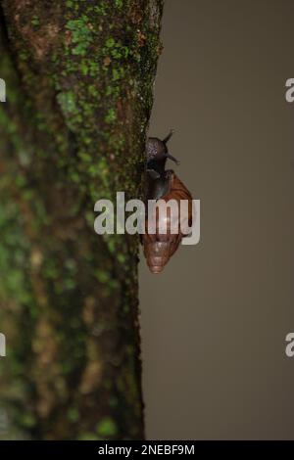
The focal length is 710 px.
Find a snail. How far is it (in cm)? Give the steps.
Location: (166, 193)
Endpoints: (163, 268), (171, 130)
Apparent size = sqrt((171 - 163)^2 + (268 - 130)^2) = 138 px
True size: about 8.6 cm
Distance = focal length * true size / apparent size = 710 * 8.6 / 138 = 44.2 cm
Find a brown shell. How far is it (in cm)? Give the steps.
Location: (168, 240)
Endpoints: (152, 272), (182, 183)
Apparent size = sqrt((182 - 152)^2 + (272 - 183)^2) = 94 px
True size: about 5.9 cm
Distance = focal length * true size / apparent size = 710 * 5.9 / 94 = 44.6 cm
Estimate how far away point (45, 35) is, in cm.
34.3
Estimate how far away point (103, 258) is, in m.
0.318
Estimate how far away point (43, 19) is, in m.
0.346
